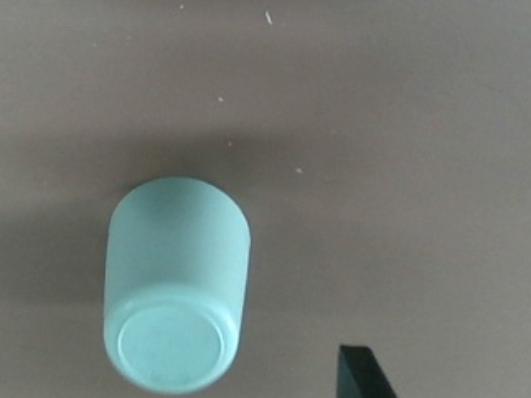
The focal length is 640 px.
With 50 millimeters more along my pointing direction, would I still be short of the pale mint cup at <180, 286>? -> yes
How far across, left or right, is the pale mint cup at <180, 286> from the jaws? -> right by 4 millimeters
